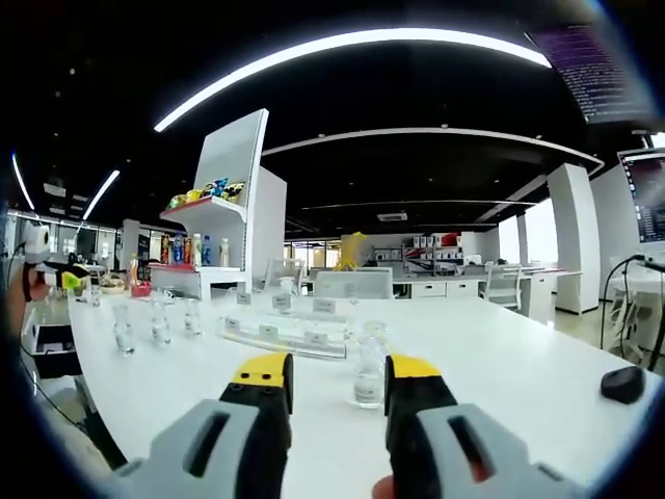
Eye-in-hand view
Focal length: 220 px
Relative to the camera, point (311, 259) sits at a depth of 5742 millimeters.
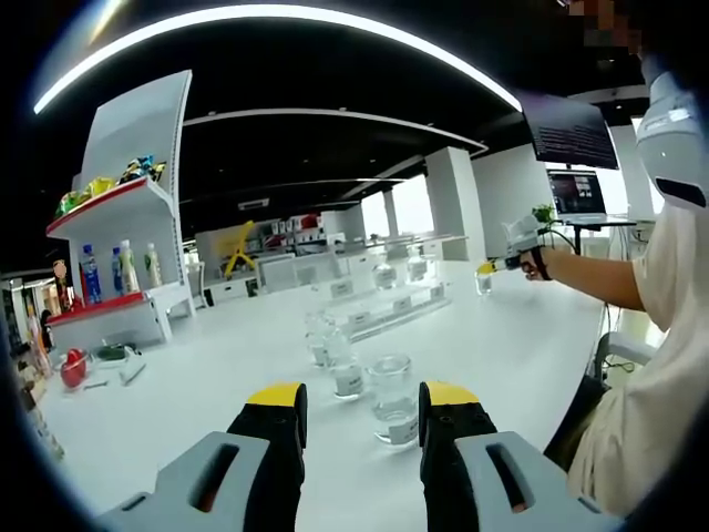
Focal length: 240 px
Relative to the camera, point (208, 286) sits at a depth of 2136 millimeters.
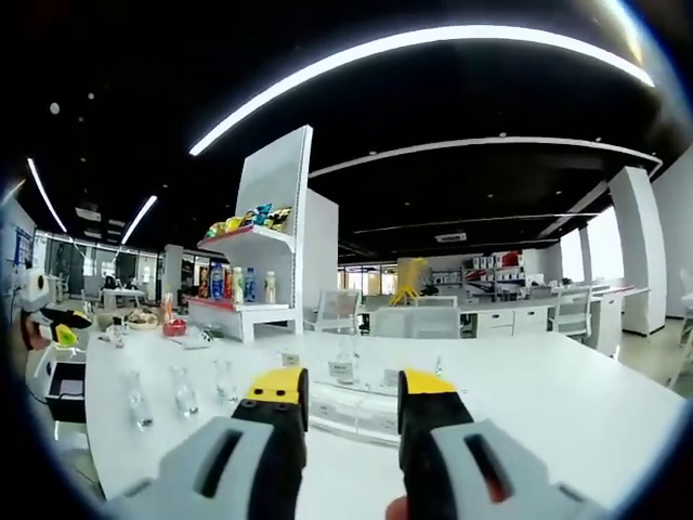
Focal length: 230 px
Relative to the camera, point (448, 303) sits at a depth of 2077 millimeters.
